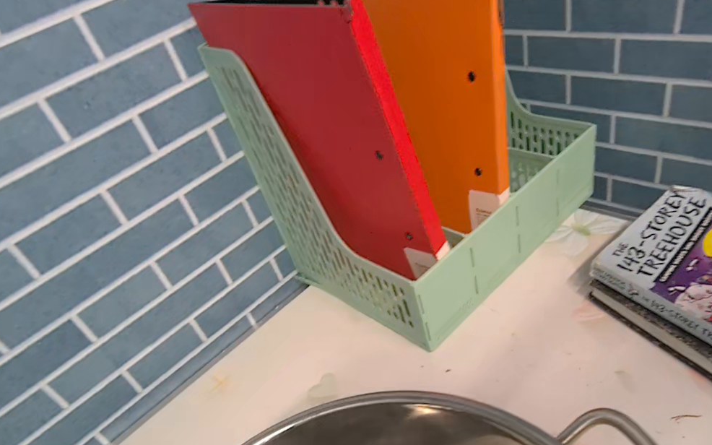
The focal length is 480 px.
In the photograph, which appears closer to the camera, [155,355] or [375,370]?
[375,370]

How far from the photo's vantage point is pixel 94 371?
0.544 meters

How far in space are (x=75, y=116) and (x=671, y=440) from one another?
585 mm

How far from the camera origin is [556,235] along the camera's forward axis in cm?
59.0

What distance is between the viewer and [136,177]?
54.0cm

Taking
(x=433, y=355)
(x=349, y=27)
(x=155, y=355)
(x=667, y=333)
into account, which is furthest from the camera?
(x=155, y=355)

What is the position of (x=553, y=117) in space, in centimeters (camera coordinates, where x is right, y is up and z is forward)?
(26.6, 12.6, 66.4)

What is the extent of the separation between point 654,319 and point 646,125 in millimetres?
253

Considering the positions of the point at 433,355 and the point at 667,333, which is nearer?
the point at 667,333

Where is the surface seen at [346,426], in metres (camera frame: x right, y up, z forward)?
(-0.005, -0.110, 0.266)

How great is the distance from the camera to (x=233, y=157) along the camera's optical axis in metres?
0.599

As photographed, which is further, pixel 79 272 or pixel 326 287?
pixel 326 287

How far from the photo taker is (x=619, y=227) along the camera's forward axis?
57.0 cm

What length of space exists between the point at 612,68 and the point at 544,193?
15.6 cm

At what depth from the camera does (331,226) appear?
53.4 cm

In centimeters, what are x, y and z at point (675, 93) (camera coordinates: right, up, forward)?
(35.4, 13.0, 53.9)

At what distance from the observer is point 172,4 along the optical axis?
0.538 meters

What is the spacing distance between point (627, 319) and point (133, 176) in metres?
0.516

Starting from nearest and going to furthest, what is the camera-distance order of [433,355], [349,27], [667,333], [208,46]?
[349,27]
[667,333]
[433,355]
[208,46]

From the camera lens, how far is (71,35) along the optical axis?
1.609ft

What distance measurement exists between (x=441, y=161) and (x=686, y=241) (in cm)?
26.3

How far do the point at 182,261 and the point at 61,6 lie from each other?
9.17 inches

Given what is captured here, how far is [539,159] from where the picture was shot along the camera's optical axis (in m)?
0.573
